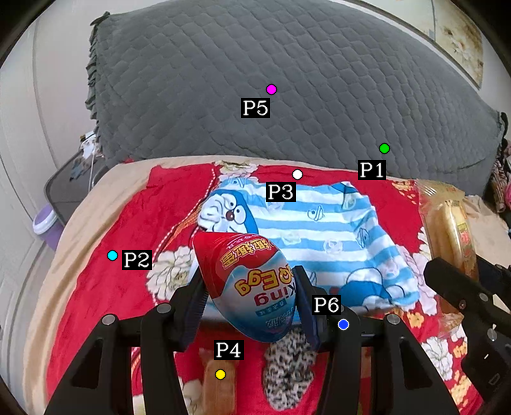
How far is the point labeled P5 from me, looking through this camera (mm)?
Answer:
~501 millimetres
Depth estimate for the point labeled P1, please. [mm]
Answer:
~590 millimetres
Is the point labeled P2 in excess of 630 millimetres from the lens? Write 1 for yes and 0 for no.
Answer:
0
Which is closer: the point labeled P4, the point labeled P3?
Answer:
the point labeled P4
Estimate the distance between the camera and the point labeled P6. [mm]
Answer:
~63 millimetres
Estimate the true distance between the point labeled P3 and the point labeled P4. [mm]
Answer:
~468 millimetres
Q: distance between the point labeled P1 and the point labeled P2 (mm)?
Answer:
~869 millimetres
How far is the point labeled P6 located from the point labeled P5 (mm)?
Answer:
~612 millimetres
